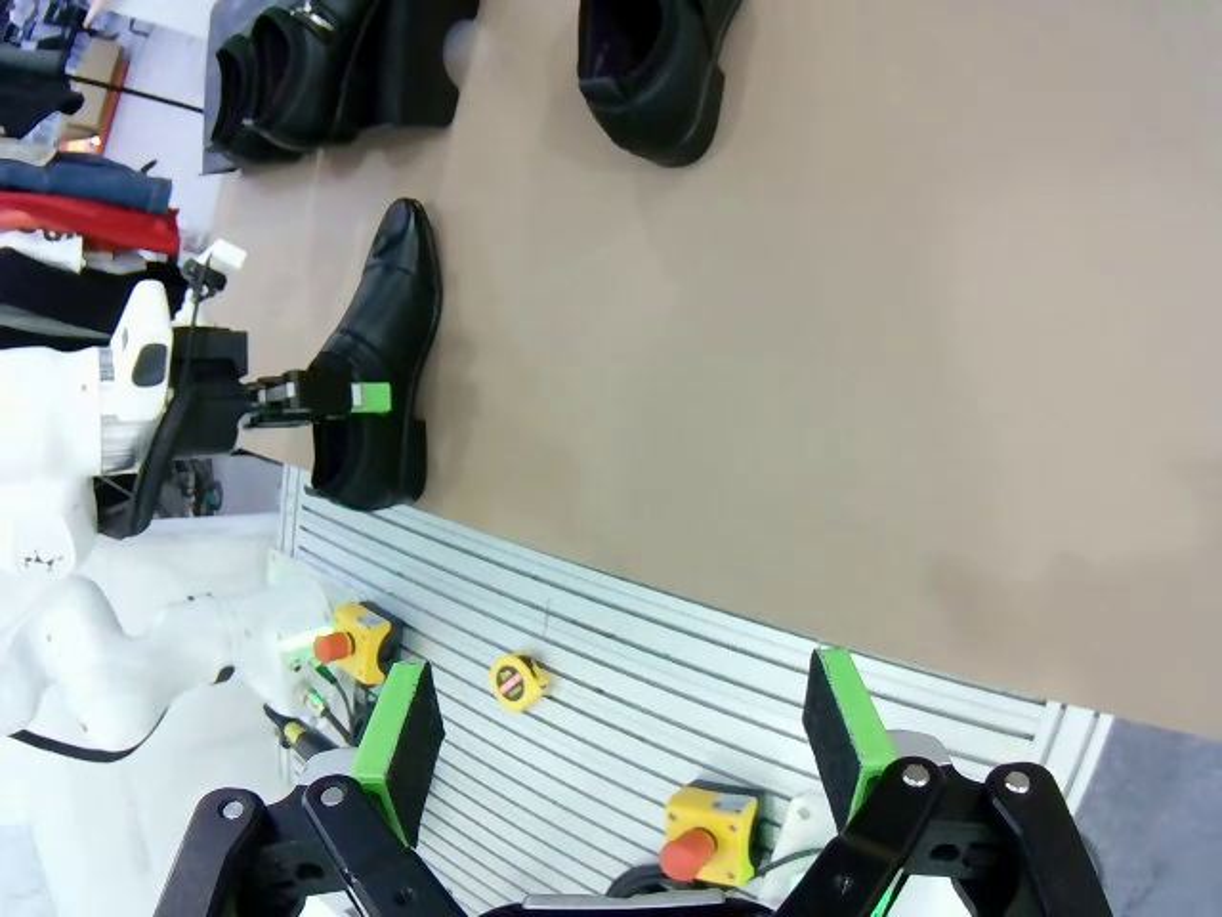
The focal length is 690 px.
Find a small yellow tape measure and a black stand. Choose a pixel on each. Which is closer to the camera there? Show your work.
Small yellow tape measure: at (512, 673), depth ≈ 70.3 cm
Black stand: at (424, 73), depth ≈ 52.5 cm
Depths: 52.5 < 70.3
Answer: black stand
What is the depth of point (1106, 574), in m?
0.311
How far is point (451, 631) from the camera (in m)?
0.777
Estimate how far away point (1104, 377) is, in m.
0.309
